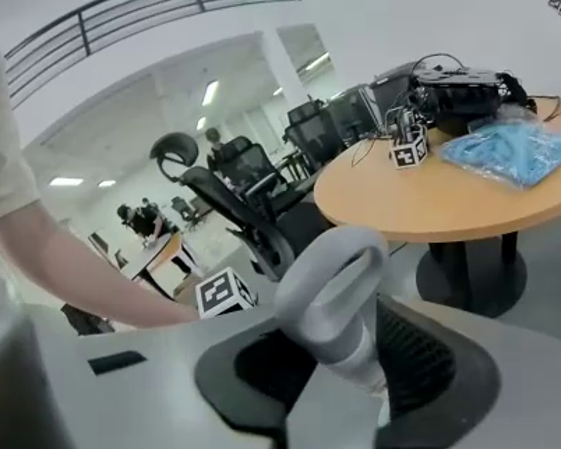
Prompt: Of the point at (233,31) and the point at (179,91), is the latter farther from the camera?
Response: yes

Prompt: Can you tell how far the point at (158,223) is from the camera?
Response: It's 322 cm away.

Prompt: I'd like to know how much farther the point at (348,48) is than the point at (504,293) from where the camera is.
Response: Just about 186 cm.

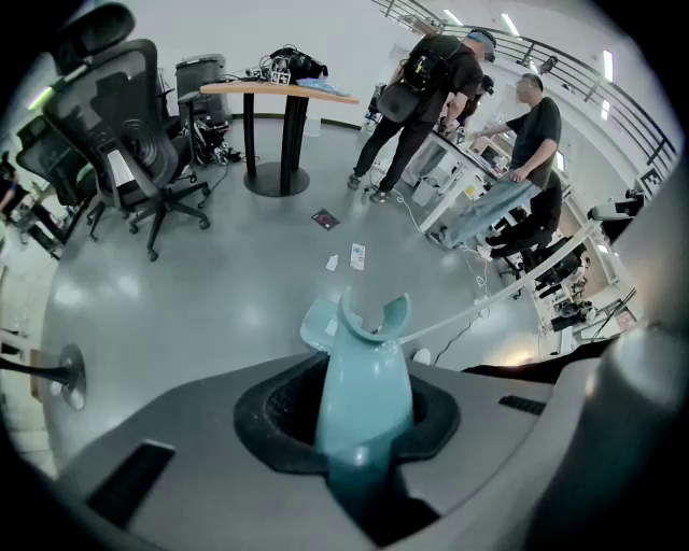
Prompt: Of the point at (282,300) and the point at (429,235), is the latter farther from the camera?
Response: yes

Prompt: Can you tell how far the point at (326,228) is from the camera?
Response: It's 117 cm away.

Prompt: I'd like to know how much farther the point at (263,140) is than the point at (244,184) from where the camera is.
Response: Just about 43 cm.

